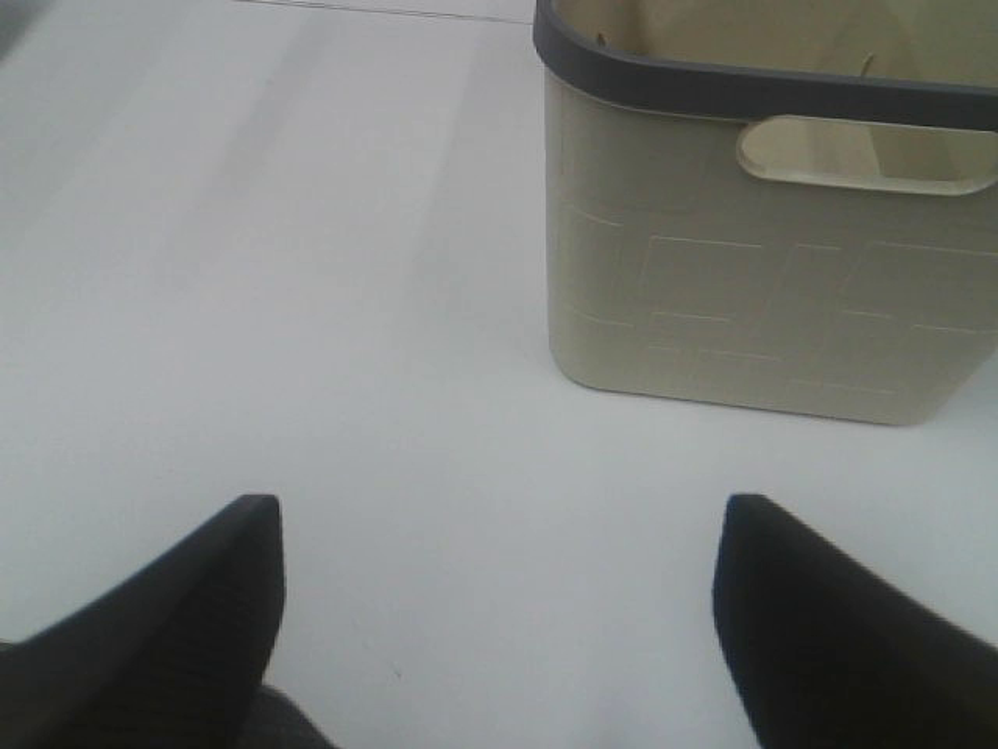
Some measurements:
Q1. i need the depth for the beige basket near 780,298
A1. 0.347 m

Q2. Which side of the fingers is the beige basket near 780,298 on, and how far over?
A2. 0.129 m right

